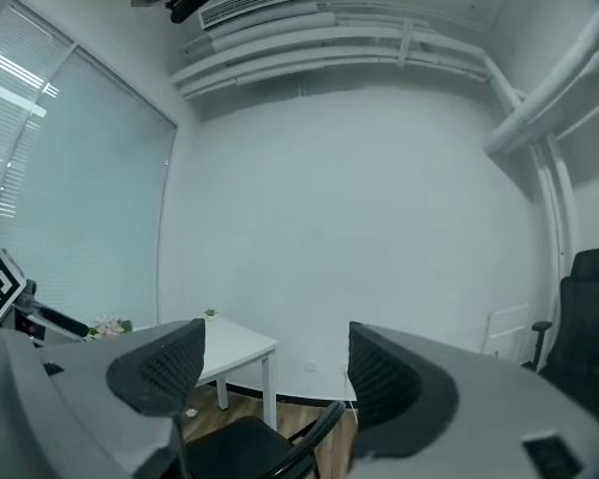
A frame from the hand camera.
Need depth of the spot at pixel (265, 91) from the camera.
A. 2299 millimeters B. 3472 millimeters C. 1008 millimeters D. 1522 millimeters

D.

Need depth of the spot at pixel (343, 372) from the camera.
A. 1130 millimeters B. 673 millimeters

A.

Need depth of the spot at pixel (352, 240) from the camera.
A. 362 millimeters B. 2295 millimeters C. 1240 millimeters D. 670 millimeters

C.

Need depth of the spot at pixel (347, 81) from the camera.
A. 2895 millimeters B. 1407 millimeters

B.

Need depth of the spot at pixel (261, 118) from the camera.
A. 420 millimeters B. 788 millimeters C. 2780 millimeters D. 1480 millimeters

D.

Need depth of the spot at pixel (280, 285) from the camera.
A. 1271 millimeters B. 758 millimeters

A.

